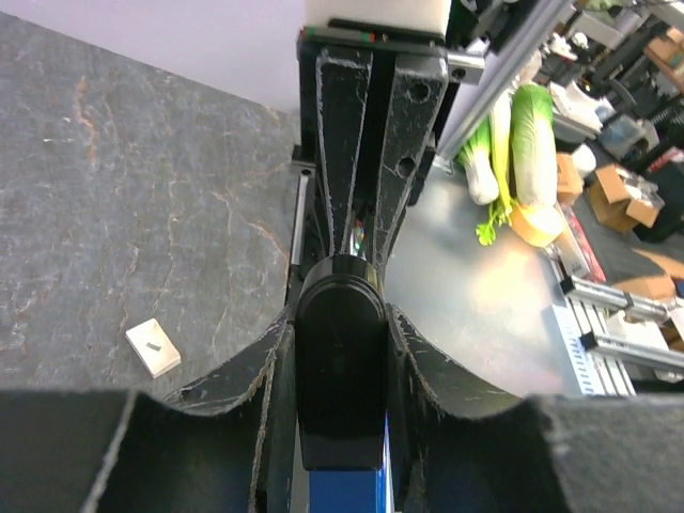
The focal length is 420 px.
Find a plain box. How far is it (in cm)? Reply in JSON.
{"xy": [618, 211], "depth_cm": 271.2}
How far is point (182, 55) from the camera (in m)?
0.695
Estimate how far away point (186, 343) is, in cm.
44.0
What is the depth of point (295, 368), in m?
0.116
